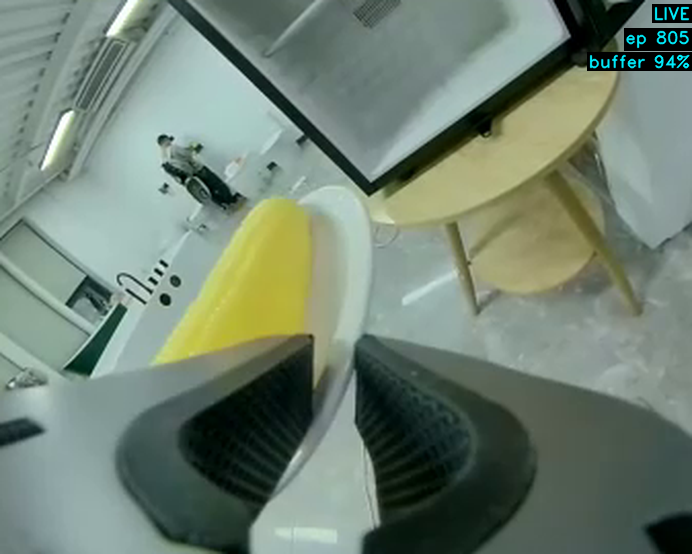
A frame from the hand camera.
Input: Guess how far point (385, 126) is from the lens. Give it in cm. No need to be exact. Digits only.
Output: 54
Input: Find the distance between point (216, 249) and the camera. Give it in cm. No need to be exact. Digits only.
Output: 292
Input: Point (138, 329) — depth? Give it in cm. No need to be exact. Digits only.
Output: 206
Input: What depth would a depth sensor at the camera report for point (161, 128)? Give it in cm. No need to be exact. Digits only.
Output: 352
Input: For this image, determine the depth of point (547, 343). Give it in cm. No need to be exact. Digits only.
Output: 85
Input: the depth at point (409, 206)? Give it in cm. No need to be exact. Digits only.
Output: 46
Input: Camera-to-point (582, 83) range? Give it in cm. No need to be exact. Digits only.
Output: 31
